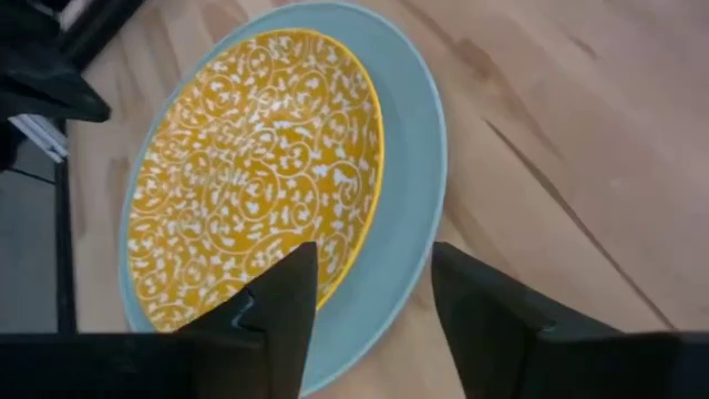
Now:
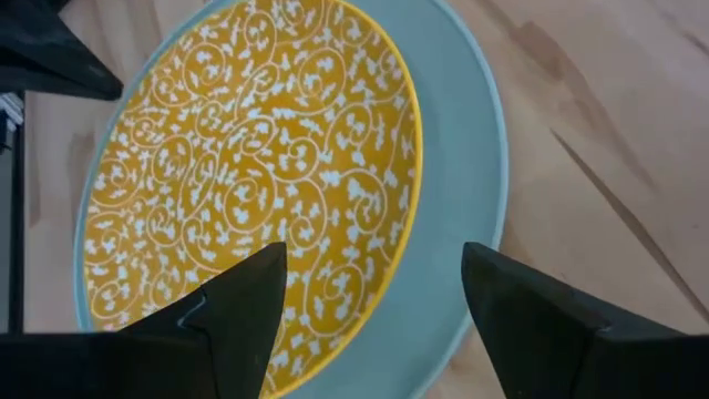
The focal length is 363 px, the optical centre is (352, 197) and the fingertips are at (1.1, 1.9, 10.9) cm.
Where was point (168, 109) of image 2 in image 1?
[191, 130]
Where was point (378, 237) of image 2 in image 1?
[356, 209]
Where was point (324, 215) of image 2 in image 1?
[316, 199]
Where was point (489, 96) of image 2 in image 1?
[430, 94]
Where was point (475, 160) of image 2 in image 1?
[423, 143]
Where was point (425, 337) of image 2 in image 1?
[392, 277]
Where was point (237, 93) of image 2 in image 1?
[245, 112]
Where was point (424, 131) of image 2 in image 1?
[384, 125]
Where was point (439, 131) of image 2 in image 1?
[397, 125]
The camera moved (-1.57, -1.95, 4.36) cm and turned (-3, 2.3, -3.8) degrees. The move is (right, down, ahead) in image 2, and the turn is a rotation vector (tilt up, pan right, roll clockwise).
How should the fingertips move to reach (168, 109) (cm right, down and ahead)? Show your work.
Match in image 1: (191, 130)
Lens distortion: small
With the camera's turn undone = (191, 130) rotated by (3, -2.3, 3.8) degrees = (177, 97)
Parallax in y = 97 − 109 = -12 px
Pixels from centre = 97 − 197 = -100 px
Depth = (focal length × move down − pixels from centre × move ahead) ÷ parallax = (363 × (-1.95) − (-100) × 4.36) ÷ (-12) = (-707.85 − (-436)) ÷ (-12) = -271.85 ÷ (-12) = 22.7 cm
Right of the camera = (x − centre x) × depth ÷ focal length = (168 − 352) × 22.7 ÷ 363 = -11.5 cm
Down from the camera = (y − centre y) × depth ÷ focal length = (109 − 197) × 22.7 ÷ 363 = -5.5 cm
Offset = (right, down, depth) − fingertips = (-11.5, -5.5, 22.7) − (1.1, 1.9, 10.9) = (-12.6, -7.4, 11.8) cm
Would the fingertips close on that exact spot? no
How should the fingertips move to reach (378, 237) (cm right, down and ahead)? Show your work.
Match in image 1: (356, 209)
Lens distortion: small
With the camera's turn undone = (356, 209) rotated by (3, -2.3, 3.8) degrees = (341, 190)
Parallax in y = 190 − 237 = -47 px
Pixels from centre = 190 − 197 = -7 px
Depth = (focal length × move down − pixels from centre × move ahead) ÷ parallax = (363 × (-1.95) − (-7) × 4.36) ÷ (-47) = (-707.85 − (-30.52)) ÷ (-47) = -677.33 ÷ (-47) = 14.4 cm
Right of the camera = (x − centre x) × depth ÷ focal length = (378 − 352) × 14.4 ÷ 363 = 1.0 cm
Down from the camera = (y − centre y) × depth ÷ focal length = (237 − 197) × 14.4 ÷ 363 = 1.6 cm
Offset = (right, down, depth) − fingertips = (1.0, 1.6, 14.4) − (1.1, 1.9, 10.9) = (-0.1, -0.3, 3.5) cm
Would the fingertips close on that exact spot? no
